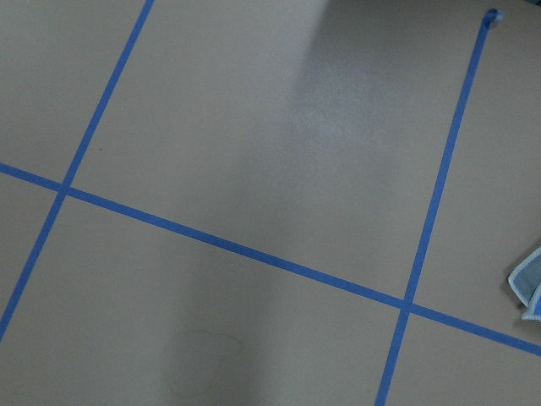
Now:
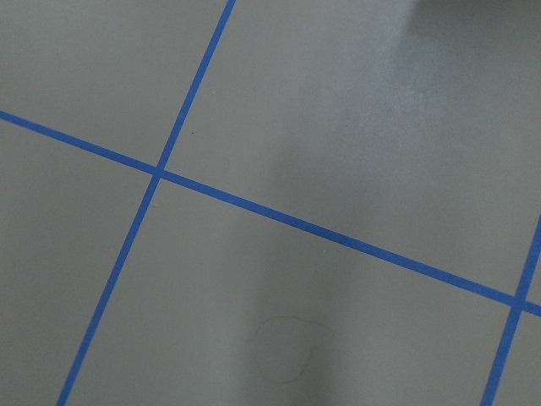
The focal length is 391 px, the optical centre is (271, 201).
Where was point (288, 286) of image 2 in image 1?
[199, 300]
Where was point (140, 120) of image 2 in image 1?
[45, 135]
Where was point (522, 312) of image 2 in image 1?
[410, 314]
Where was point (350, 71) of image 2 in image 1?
[258, 92]
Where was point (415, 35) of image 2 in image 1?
[317, 62]
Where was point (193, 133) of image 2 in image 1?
[102, 149]
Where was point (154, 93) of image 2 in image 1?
[60, 107]
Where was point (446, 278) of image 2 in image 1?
[346, 286]
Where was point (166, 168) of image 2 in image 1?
[72, 185]
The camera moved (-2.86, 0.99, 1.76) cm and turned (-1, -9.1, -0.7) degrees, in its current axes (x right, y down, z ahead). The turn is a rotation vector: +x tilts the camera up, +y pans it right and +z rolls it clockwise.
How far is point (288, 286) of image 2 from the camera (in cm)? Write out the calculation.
In image 1: (199, 300)
Lens distortion: small
Without the rotation = (199, 300) rotated by (1, 9.1, 0.7) degrees = (261, 291)
Parallax in x = 261 - 288 = -27 px
Pixels from centre = 261 - 271 = -10 px
Depth = (focal length · move right - pixels from centre · move ahead) / parallax = (391 · (-2.86) - (-10) · 1.76) / (-27) = (-1118.26 - (-17.6)) / (-27) = -1100.66 / (-27) = 40.8 cm
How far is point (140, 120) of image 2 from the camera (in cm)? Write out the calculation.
In image 1: (45, 135)
Lens distortion: small
Without the rotation = (45, 135) rotated by (1, 9.1, 0.7) degrees = (122, 131)
Parallax in x = 122 - 140 = -18 px
Pixels from centre = 122 - 271 = -149 px
Depth = (focal length · move right - pixels from centre · move ahead) / parallax = (391 · (-2.86) - (-149) · 1.76) / (-18) = (-1118.26 - (-262.24)) / (-18) = -856.02 / (-18) = 47.6 cm
